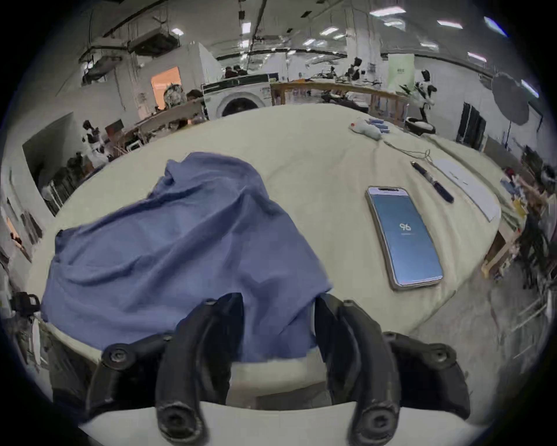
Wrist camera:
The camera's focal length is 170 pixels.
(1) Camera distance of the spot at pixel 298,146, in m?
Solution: 0.369m
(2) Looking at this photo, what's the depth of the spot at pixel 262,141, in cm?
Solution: 41.5cm
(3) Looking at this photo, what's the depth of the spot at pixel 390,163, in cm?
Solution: 28.8cm
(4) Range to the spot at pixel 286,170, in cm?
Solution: 29.3cm
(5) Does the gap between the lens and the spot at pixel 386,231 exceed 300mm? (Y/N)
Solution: N
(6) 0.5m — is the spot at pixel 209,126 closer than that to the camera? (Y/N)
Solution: N
